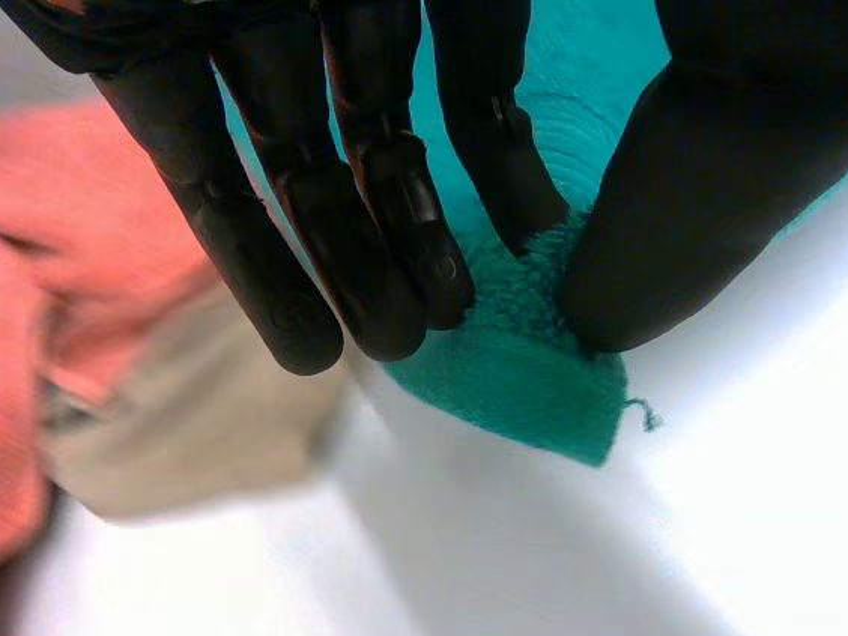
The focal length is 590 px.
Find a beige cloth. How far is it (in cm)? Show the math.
Pixel: (209, 421)
Edge pixels: (152, 345), (244, 492)
Size in pixels = sqrt((244 - 152)^2 + (492 - 345)^2) = 173 px
True size ≈ 7.9 cm
Distance from the camera = focal length * true size / size in pixels = 590 * 7.9 / 173 = 26.9 cm
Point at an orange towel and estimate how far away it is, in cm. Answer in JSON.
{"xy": [86, 248], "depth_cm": 27.5}
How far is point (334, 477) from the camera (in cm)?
24.2
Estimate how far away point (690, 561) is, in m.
0.184
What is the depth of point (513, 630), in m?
0.195
